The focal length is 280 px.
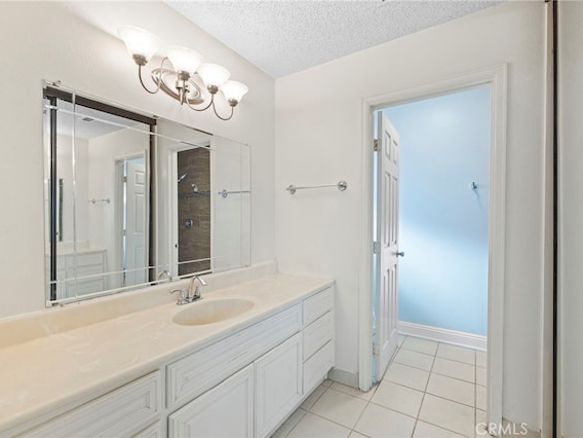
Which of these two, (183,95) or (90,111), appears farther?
(183,95)

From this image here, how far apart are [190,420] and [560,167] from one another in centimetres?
196

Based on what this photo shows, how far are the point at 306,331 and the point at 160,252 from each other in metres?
0.98

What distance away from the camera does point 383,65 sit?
188 cm

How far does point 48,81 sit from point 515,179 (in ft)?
7.42

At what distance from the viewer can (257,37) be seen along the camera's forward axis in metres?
1.81

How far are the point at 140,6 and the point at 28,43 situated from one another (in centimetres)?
59

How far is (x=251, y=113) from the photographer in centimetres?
213

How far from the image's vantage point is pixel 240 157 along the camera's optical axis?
6.73ft

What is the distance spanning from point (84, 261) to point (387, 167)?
1.95 meters

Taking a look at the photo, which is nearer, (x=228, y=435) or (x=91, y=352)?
(x=91, y=352)

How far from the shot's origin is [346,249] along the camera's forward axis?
6.59ft

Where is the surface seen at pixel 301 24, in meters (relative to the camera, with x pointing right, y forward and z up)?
(0.06, 1.69, 1.18)

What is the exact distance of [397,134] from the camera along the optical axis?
2.40 metres

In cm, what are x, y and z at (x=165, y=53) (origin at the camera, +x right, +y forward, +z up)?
(-69, 155, 90)

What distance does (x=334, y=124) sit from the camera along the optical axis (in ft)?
6.76

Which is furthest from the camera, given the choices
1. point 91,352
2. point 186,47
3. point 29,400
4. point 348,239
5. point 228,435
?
point 348,239

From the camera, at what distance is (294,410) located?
169 centimetres

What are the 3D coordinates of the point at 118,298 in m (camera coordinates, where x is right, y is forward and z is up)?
(-0.82, 1.34, -0.38)

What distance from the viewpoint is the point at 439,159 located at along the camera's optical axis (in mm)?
2631

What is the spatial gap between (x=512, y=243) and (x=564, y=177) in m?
0.40

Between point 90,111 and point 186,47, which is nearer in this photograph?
point 90,111

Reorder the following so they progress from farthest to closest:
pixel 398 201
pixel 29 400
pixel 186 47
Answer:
pixel 398 201 → pixel 186 47 → pixel 29 400
